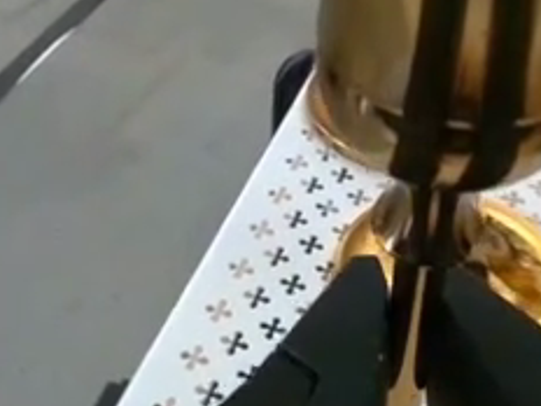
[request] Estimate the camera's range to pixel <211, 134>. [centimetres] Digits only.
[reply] 177.3
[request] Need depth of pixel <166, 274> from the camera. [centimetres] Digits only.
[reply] 148.8
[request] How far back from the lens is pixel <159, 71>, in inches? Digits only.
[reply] 76.7
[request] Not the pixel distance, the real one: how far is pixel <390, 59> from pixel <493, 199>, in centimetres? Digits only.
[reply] 16.2
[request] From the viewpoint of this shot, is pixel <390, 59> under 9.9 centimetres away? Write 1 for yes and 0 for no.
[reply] 1
